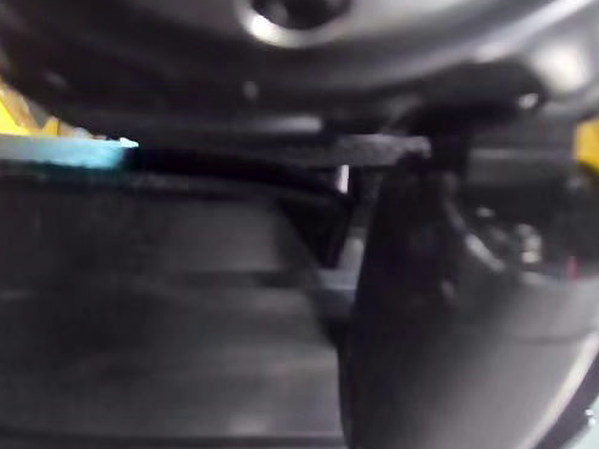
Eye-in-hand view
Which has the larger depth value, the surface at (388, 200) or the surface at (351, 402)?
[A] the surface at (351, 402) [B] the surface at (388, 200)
A
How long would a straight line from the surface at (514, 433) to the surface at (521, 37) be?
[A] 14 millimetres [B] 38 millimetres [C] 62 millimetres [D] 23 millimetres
C
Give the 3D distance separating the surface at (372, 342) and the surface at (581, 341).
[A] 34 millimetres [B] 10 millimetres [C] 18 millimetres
A
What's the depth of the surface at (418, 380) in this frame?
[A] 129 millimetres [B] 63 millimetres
B
